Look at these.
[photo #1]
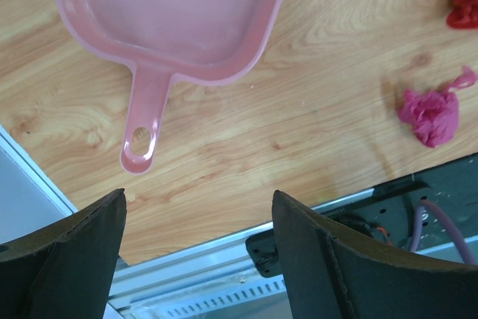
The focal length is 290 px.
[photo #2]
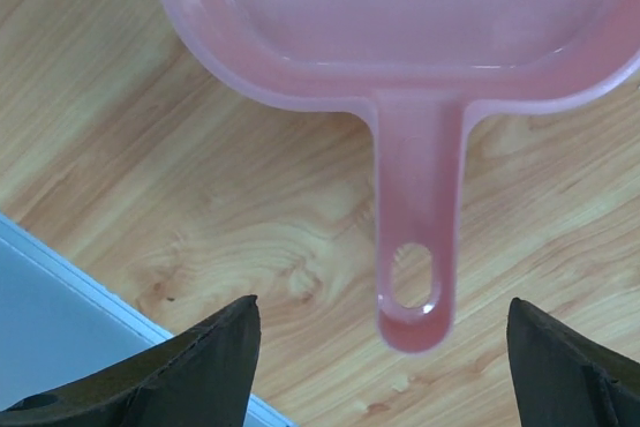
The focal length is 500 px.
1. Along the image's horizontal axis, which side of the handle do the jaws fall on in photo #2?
left
